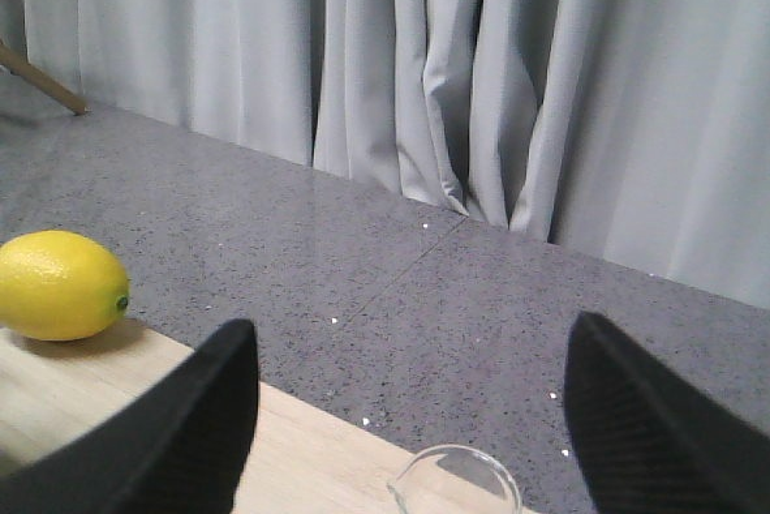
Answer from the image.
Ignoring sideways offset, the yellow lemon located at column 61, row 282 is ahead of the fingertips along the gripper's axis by 0.224 meters.
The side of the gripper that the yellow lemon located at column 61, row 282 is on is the left.
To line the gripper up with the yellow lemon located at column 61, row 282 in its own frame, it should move 0.199 meters left and 0.106 meters down.
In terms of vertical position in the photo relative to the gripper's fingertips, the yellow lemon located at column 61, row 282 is further up.
